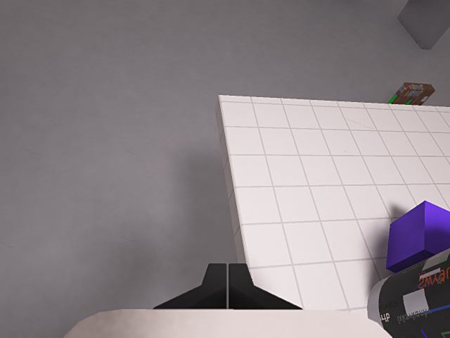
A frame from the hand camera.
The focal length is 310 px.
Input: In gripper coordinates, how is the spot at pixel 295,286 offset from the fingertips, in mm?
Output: right: 52 / down: 57 / forward: 82
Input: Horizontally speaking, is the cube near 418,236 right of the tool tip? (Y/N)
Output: Y.
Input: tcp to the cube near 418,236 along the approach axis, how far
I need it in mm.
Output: 92
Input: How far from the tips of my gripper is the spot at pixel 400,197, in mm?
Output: 238
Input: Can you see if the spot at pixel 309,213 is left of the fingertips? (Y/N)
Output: N.
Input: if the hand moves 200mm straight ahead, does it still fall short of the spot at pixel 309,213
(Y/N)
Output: N.
